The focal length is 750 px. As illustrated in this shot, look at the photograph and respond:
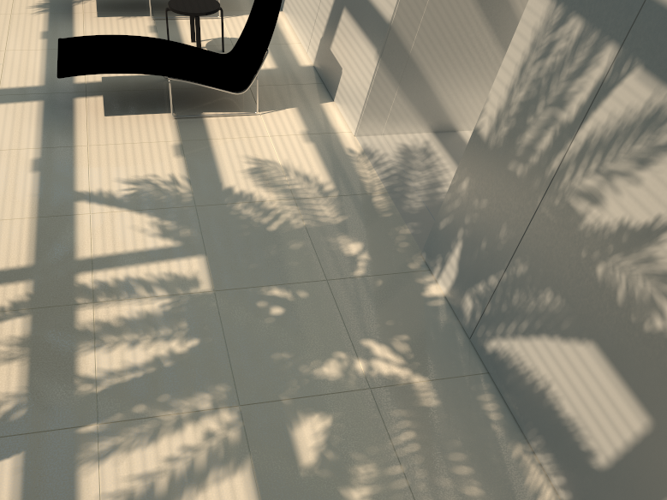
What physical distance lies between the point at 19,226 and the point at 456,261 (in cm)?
330

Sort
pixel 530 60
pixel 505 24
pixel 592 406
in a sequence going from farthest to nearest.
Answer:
pixel 505 24 → pixel 530 60 → pixel 592 406

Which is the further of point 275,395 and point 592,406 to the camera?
point 275,395

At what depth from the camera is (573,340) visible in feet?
13.3

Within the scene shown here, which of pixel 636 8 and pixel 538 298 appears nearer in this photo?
pixel 636 8

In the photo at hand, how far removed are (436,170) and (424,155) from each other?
291 millimetres

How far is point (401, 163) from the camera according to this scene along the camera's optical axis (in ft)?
23.0

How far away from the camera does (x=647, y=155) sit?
3757mm

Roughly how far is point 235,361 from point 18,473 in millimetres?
1444

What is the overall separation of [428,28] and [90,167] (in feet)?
10.5

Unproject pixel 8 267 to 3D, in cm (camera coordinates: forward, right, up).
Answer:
(534, -231, -13)

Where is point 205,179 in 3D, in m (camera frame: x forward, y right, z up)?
(6.54, -1.10, 0.59)

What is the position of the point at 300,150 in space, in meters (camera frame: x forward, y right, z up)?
(7.09, -0.31, 0.90)

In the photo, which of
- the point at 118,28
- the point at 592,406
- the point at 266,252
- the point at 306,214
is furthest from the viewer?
the point at 118,28

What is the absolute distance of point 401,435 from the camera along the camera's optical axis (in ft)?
14.1

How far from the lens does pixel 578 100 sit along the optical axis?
431cm

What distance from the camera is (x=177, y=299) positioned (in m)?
5.18

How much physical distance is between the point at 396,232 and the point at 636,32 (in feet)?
8.29

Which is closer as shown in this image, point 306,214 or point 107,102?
point 306,214

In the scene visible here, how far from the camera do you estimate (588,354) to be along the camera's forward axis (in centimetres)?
393

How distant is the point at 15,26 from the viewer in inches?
357

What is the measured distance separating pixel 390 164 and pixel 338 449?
3440mm

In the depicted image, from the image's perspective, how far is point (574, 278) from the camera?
4122 mm
